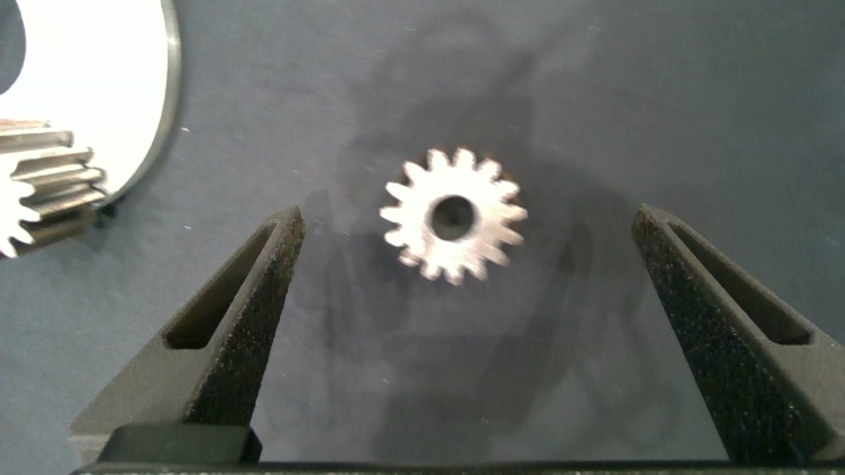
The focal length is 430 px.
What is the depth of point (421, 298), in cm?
16.5
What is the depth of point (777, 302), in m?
0.08
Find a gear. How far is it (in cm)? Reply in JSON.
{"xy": [48, 191], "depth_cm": 13.2}
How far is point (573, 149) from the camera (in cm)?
14.5
